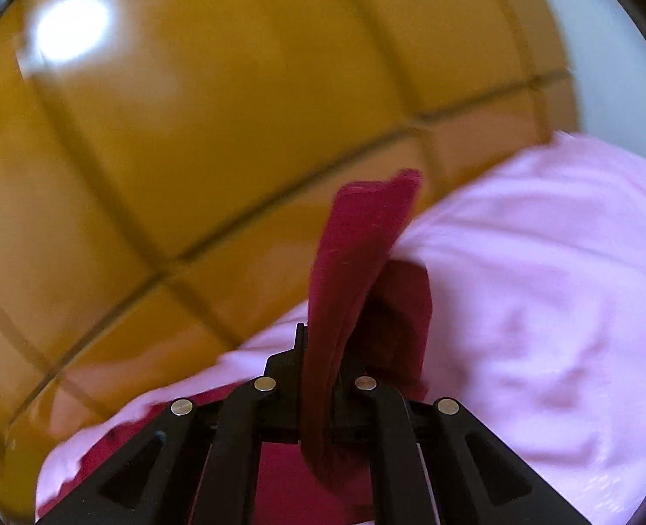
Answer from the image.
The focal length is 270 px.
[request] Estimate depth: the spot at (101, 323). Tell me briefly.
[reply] Around 28.6 centimetres.
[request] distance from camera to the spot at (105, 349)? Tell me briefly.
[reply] 30.4 centimetres.
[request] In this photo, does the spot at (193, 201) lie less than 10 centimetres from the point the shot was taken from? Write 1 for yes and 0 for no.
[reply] 0
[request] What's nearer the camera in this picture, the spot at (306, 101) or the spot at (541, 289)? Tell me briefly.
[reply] The spot at (541, 289) is nearer the lens.
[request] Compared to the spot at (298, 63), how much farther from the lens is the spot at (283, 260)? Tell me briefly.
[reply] Depth difference is 10.6 centimetres.
